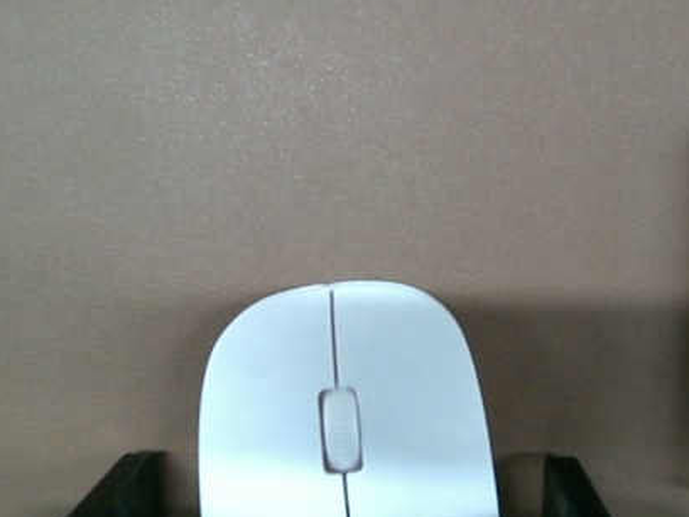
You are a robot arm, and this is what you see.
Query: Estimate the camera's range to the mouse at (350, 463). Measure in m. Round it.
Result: It's roughly 0.13 metres from the lens.
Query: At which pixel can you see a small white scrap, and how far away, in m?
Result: I don't see the small white scrap anywhere in the frame.
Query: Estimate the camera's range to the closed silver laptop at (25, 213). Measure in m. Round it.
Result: This image doesn't seem to have a closed silver laptop in it.
